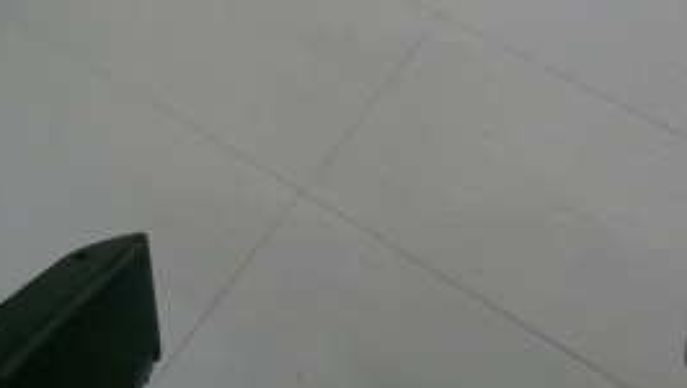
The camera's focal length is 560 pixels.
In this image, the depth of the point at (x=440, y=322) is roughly 16.9 cm.
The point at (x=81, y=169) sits 19.6 cm from the camera.
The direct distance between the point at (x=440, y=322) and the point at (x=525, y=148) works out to 7.0 cm.
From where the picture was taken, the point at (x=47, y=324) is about 6.6 cm away.
